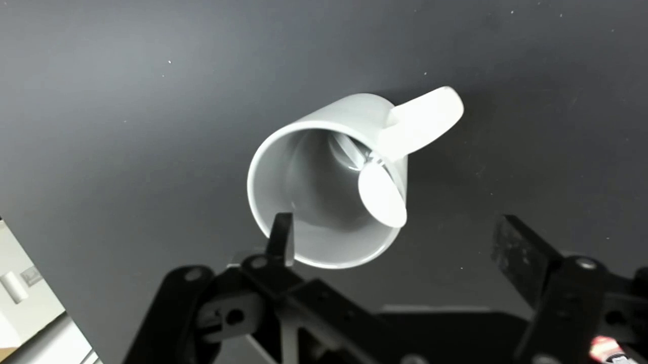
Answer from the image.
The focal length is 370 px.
Question: what's the real distance the spot at pixel (368, 25) to the spot at pixel (101, 149)
I need it in centimetres. Round it.
Answer: Taking depth into account, the spot at pixel (368, 25) and the spot at pixel (101, 149) are 31cm apart.

Question: Estimate the distance that separates the spot at pixel (326, 305) and the spot at pixel (482, 289). I need it in centimetres. Round it.
Answer: distance from the spot at pixel (326, 305) to the spot at pixel (482, 289) is roughly 29cm

Question: Which has more distance from the camera: the spot at pixel (101, 149) or the spot at pixel (482, 289)?
Answer: Of the two, the spot at pixel (482, 289) and the spot at pixel (101, 149), the farther is the spot at pixel (101, 149).

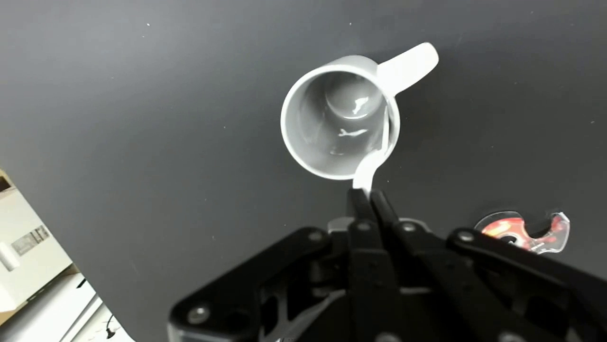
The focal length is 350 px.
Question: what's the real distance the spot at pixel (146, 210) to the spot at pixel (131, 258)
I need it in centimetres. Round it.
Answer: Taking depth into account, the spot at pixel (146, 210) and the spot at pixel (131, 258) are 11cm apart.

Question: Estimate the distance that separates the spot at pixel (481, 128) and the spot at pixel (530, 89). I need it in centimetres. Round it.
Answer: distance from the spot at pixel (481, 128) to the spot at pixel (530, 89) is roughly 5cm

Question: Which has more distance from the camera: the spot at pixel (464, 122) or the spot at pixel (131, 258)?
Answer: Of the two, the spot at pixel (131, 258) and the spot at pixel (464, 122), the farther is the spot at pixel (131, 258).

